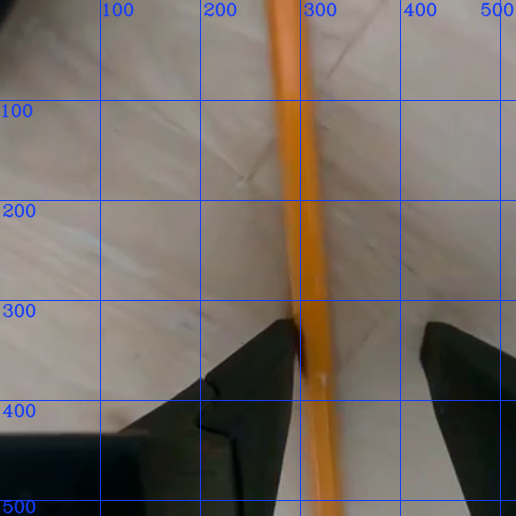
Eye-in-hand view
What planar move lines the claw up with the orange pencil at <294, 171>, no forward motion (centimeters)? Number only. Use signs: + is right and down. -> [-1.4, -4.2]
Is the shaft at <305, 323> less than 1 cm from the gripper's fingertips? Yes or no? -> No
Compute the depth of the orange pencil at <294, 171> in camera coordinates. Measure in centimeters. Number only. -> 8.2
